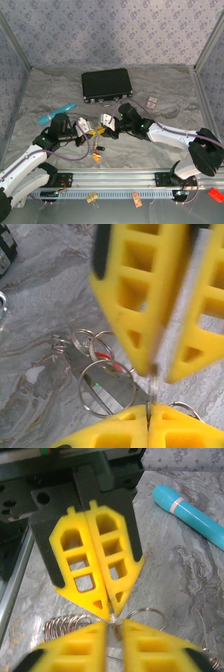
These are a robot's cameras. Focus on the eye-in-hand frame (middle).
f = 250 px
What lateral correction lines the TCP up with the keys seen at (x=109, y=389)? Compared with the fingertips, the keys seen at (x=109, y=389) sits off to the side by 37mm left.
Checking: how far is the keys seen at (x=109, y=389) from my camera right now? The keys seen at (x=109, y=389) is at a depth of 248mm.
